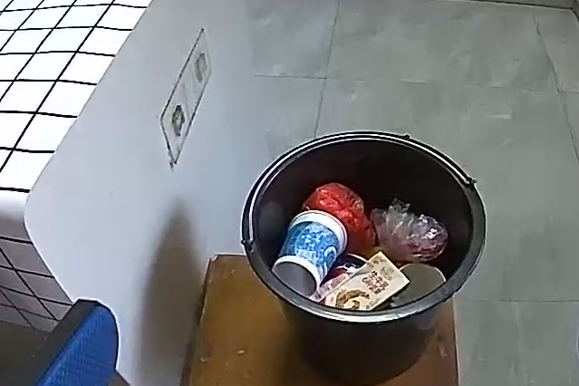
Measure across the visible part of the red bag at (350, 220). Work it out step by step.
Physical size ≈ 10.3 cm
Edge pixels: (316, 187), (376, 246)
Apparent size = sqrt((376 - 316)^2 + (246 - 187)^2) = 84 px
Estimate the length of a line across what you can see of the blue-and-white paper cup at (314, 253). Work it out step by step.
Physical size ≈ 6.2 cm
Edge pixels: (284, 235), (333, 265)
Apparent size = sqrt((333 - 284)^2 + (265 - 235)^2) = 57 px
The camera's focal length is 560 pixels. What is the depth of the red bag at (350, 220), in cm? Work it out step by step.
Depth = focal length * physical size / apparent size = 560 * 10.3 / 84 = 68.7 cm
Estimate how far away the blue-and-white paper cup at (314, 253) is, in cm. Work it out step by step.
Depth = focal length * physical size / apparent size = 560 * 6.2 / 57 = 60.9 cm
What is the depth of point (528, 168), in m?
1.49
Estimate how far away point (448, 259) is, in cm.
62.2
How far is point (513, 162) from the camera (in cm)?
150.7
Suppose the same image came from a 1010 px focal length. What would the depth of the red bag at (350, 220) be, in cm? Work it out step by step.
Depth = focal length * physical size / apparent size = 1010 * 10.3 / 84 = 123.8 cm
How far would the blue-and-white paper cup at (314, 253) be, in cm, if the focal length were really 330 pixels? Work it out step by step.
Depth = focal length * physical size / apparent size = 330 * 6.2 / 57 = 35.9 cm
